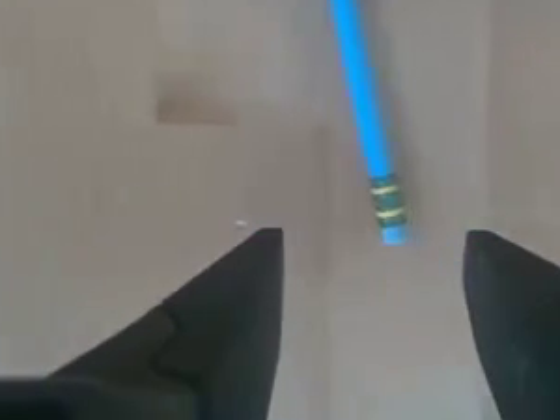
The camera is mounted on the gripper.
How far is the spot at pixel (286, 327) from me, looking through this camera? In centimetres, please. 17.6 centimetres.
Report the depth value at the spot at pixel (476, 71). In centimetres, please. 16.7 centimetres.
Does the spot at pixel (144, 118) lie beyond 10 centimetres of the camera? Yes.
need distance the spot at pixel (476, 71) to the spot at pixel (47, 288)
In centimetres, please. 13.4 centimetres.
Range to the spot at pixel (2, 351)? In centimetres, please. 17.5 centimetres.
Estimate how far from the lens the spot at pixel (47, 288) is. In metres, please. 0.173 metres.
